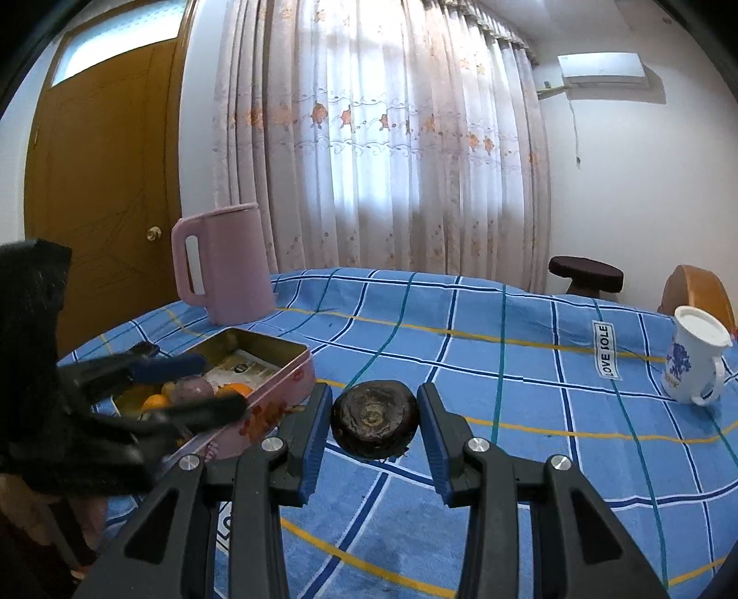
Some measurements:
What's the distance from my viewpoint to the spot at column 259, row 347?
Approximately 0.341 m.

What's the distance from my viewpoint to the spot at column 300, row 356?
Approximately 0.275 m.

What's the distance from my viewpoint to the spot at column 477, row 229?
Approximately 1.630 m.

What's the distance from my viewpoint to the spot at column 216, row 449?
Approximately 0.178 m.

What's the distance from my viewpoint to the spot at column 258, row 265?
Approximately 0.488 m.

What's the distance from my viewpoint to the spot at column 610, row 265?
Approximately 1.575 m.

